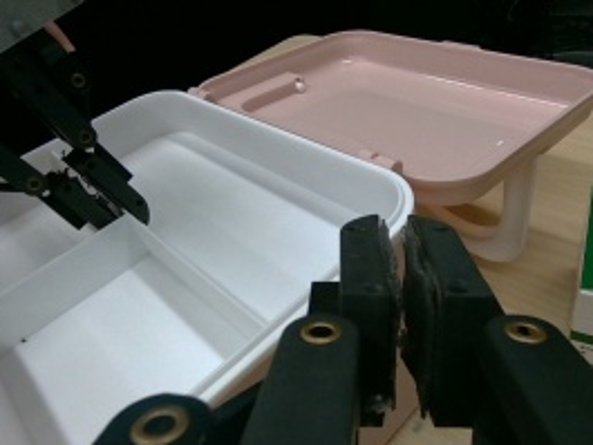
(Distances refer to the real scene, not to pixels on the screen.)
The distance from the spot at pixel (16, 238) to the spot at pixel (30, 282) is 3.4 in.
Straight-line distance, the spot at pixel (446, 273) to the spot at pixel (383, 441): 7.3 in.
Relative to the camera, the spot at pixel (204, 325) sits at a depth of 7.6 in.
